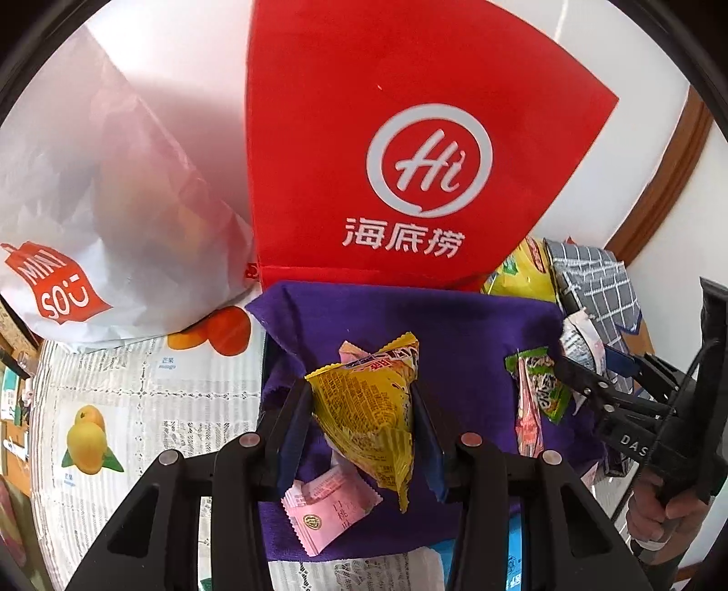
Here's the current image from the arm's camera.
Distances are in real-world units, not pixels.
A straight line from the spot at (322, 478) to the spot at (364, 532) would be 5.0 cm long.
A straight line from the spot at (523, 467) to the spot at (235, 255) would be 24.5 cm long.
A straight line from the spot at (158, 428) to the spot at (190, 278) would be 12.3 cm long.
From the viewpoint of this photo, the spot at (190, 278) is 17.9 cm away.
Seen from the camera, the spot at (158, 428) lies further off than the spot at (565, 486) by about 11.7 cm.
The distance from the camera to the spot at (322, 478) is 14.9 cm.
